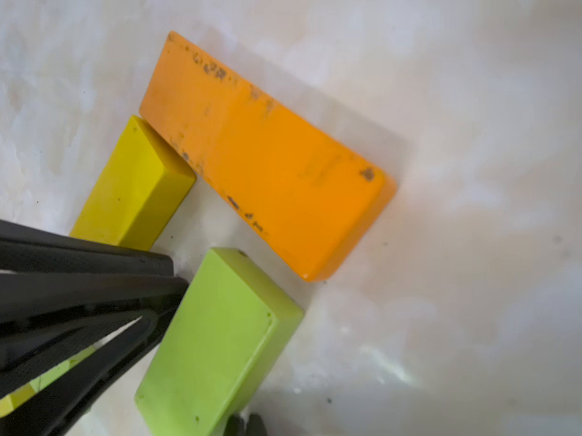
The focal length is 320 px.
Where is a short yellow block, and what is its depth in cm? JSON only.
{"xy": [145, 182], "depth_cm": 11.0}
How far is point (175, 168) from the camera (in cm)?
10.9
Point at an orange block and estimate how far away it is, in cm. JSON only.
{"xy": [303, 188], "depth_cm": 7.6}
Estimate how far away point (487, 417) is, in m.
0.066
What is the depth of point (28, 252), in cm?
7.9
